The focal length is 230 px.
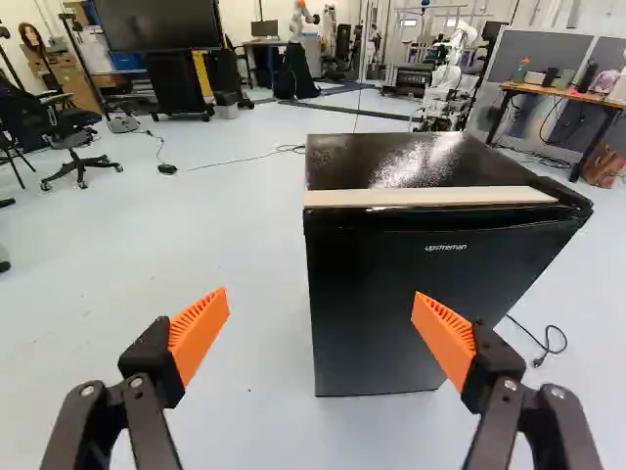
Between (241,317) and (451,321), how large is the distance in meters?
1.032

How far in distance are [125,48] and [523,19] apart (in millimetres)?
7181

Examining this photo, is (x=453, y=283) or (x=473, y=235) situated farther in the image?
(x=453, y=283)

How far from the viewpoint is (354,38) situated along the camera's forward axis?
607.9cm

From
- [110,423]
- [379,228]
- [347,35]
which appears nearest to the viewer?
[110,423]

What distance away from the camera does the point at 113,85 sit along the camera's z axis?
13.286ft

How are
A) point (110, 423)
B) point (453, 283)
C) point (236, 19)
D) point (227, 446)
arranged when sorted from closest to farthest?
point (110, 423) → point (453, 283) → point (227, 446) → point (236, 19)

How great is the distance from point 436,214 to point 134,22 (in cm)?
413.0

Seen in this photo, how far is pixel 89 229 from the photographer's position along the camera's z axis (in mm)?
1544

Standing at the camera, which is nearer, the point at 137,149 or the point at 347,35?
the point at 137,149

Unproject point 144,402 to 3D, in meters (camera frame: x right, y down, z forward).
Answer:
(-0.073, 0.065, 0.093)

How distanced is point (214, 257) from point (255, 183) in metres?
0.995

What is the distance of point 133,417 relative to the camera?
3.43 inches

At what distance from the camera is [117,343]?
92.9cm

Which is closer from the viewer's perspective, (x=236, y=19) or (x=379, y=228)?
(x=379, y=228)

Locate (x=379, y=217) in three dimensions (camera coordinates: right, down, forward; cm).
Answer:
(8.8, -4.1, 36.0)

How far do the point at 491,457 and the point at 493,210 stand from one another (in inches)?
15.00

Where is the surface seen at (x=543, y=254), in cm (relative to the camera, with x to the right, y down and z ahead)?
(39.4, 1.7, 40.8)

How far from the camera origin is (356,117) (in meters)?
4.159

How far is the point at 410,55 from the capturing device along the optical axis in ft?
18.741

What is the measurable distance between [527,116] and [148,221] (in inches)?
154.61

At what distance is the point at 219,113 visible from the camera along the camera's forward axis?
400.4 cm

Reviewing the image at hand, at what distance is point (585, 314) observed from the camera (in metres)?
1.118
